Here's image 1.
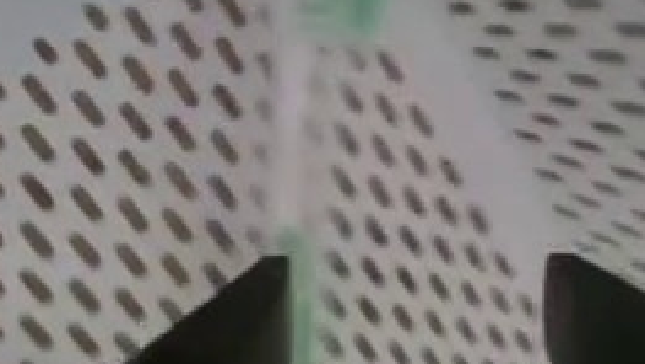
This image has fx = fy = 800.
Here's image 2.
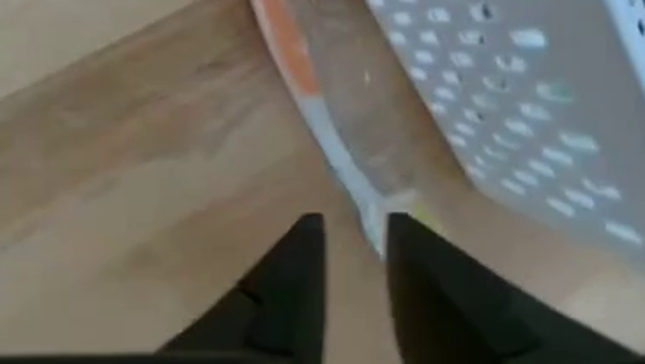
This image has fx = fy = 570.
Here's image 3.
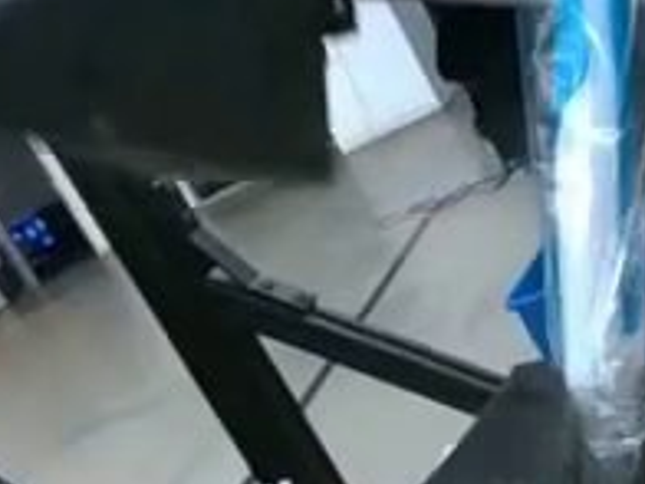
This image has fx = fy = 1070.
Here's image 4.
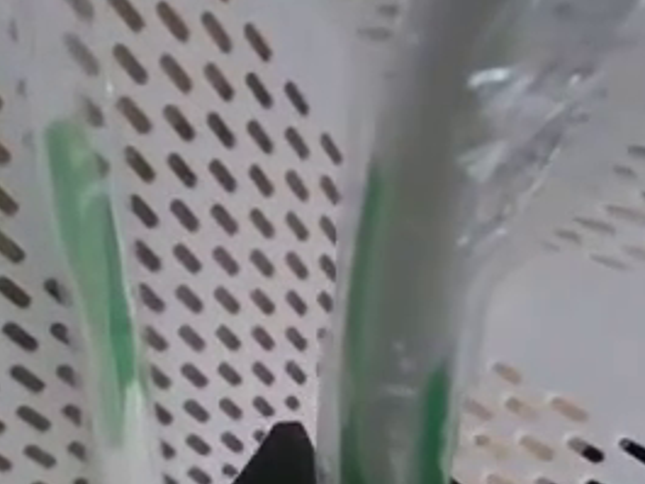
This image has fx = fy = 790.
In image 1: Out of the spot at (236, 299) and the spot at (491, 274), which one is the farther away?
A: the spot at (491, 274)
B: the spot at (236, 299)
A: the spot at (491, 274)

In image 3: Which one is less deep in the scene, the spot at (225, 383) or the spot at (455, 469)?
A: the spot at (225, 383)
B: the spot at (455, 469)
B: the spot at (455, 469)

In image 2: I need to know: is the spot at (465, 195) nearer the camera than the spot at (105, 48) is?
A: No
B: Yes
A: No

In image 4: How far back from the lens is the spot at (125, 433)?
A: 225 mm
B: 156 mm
B: 156 mm

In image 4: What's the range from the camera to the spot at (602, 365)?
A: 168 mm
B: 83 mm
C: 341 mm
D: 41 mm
A: 168 mm

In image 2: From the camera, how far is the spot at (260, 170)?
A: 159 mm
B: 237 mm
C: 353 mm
A: 159 mm

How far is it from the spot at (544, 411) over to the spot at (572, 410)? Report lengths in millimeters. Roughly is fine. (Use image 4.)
7 mm

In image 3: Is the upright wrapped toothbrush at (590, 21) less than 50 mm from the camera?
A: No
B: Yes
A: No

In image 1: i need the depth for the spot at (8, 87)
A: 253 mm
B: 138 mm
B: 138 mm

